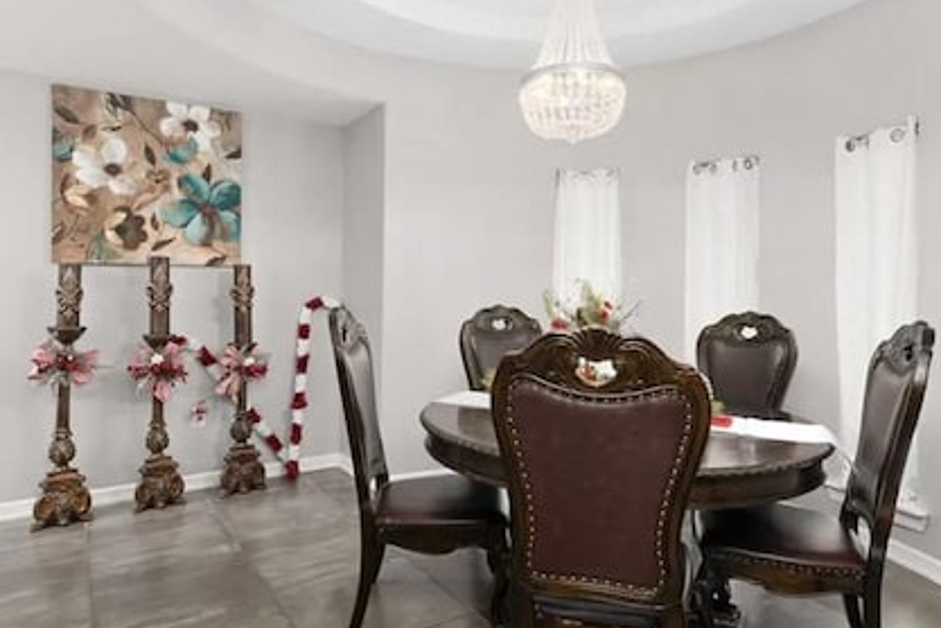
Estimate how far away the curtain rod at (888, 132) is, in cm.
286.6
